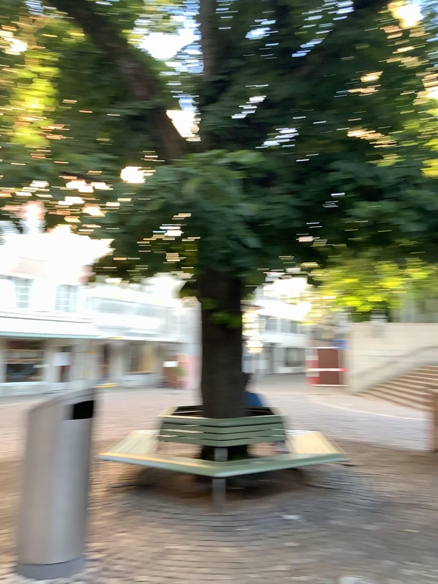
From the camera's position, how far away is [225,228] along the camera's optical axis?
4719 mm

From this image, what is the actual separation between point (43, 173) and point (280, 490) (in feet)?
12.2

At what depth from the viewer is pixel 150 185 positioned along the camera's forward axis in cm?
404

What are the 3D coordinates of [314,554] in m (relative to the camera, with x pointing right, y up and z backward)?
(0.68, -1.90, -3.44)

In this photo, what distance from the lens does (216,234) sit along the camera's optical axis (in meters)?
4.89

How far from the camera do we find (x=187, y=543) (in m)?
3.61

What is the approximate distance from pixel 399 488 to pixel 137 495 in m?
2.66

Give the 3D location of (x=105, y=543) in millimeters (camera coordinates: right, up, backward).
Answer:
(-842, -1915, -3615)

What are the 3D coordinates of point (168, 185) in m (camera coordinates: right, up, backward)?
(-0.39, 0.81, -3.89)

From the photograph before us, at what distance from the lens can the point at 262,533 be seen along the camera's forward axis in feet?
12.4

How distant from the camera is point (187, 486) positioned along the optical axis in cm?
495

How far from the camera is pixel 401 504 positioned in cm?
451

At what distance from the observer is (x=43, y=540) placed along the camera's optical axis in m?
3.16

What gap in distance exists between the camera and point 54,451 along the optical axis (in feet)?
10.2
